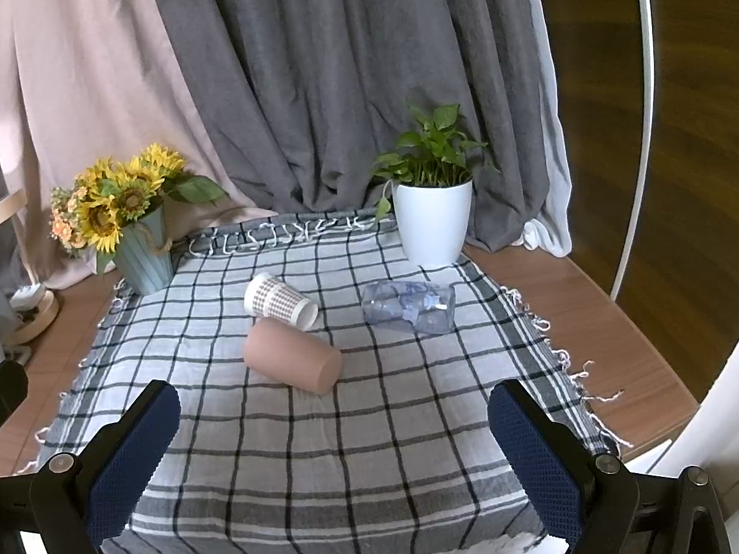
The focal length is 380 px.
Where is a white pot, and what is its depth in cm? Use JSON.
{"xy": [431, 217], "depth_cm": 58.6}
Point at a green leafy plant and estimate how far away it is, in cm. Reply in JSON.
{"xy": [435, 157], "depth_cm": 56.4}
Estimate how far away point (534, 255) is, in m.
0.641
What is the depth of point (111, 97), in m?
0.603
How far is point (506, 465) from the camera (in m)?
0.315
